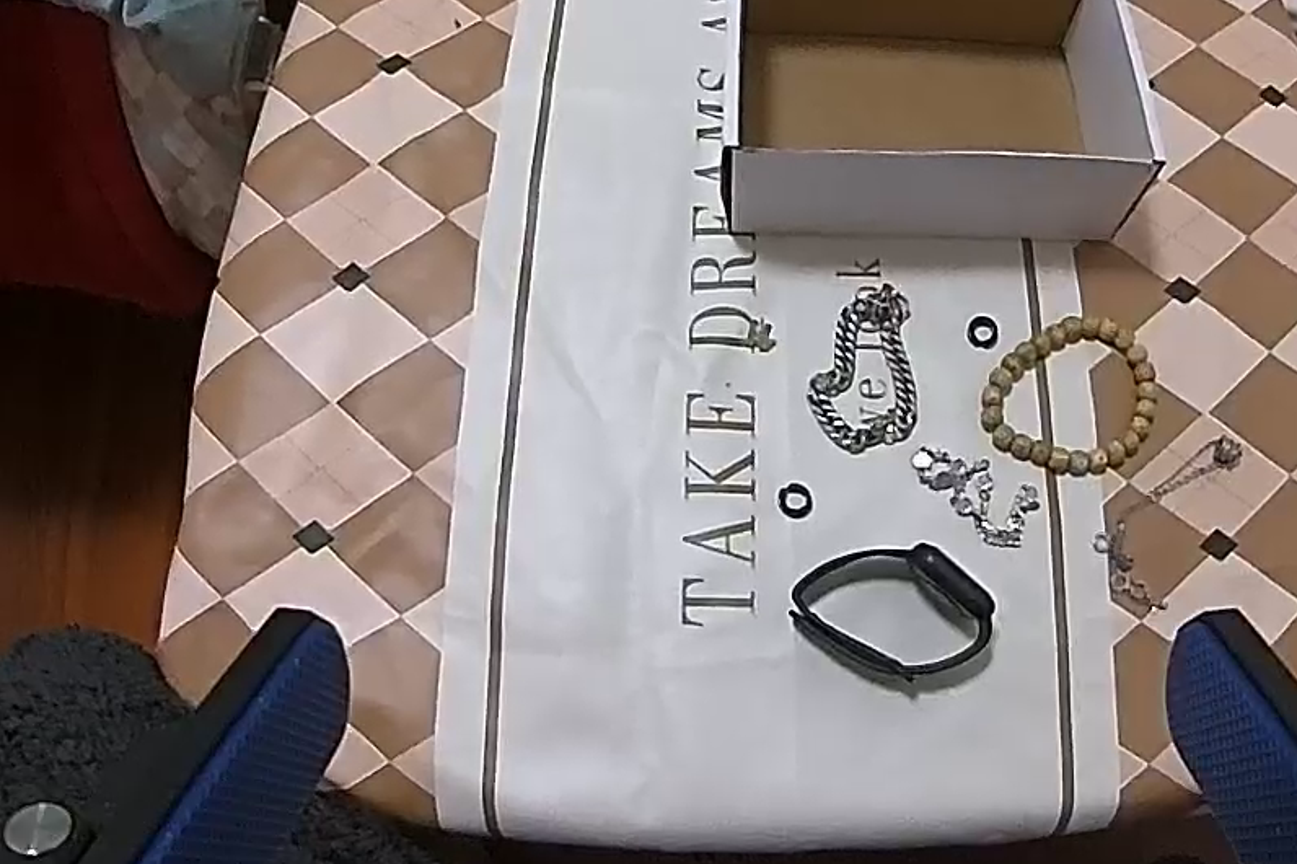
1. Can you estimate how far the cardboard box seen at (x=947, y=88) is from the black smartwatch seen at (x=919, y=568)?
roughly 9.2 in
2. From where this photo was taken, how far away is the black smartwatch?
Roughly 14.6 in from the viewpoint.
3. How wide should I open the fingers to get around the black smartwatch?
I'd estimate 2.1 in.
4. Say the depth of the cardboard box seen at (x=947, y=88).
18.6 in or so.
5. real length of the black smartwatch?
My estimate is 3.0 in.
